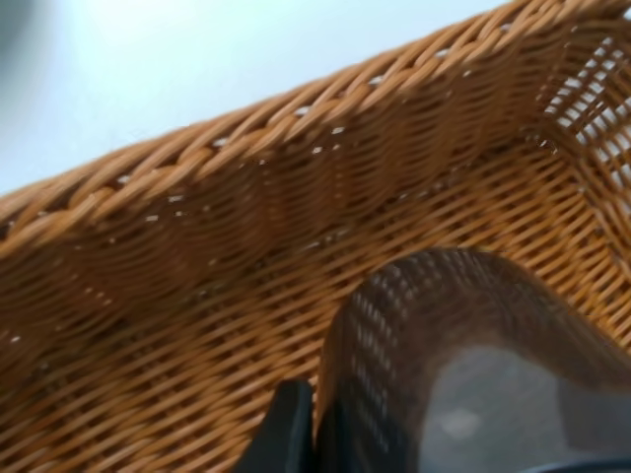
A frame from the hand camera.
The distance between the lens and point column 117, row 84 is 8.8 inches.
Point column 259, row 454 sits 3.4 inches from the camera.
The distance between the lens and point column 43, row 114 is 8.5 inches.
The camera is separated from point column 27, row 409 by 7.7 inches.
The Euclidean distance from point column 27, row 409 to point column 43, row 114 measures 4.1 inches.
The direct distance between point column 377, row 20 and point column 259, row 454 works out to 8.2 inches.
